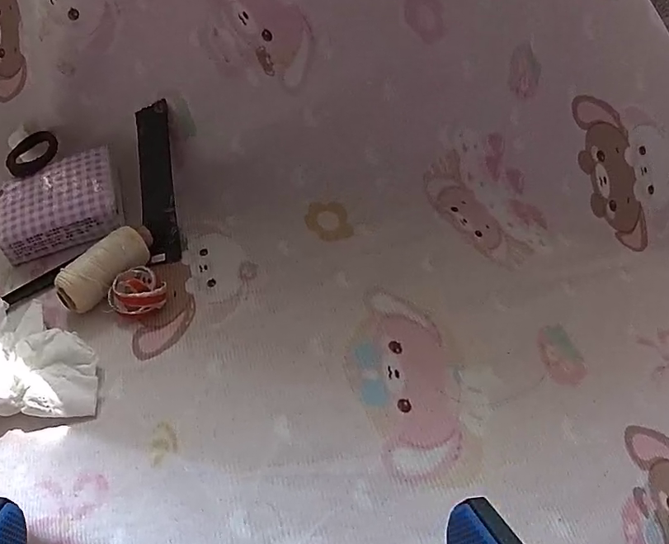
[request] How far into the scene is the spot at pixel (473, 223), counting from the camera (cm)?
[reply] I'd say 26.9 cm.
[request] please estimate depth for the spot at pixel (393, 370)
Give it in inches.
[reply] Around 7.8 in.
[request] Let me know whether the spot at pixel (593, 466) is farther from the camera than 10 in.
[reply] nope
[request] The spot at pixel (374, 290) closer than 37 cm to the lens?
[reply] yep
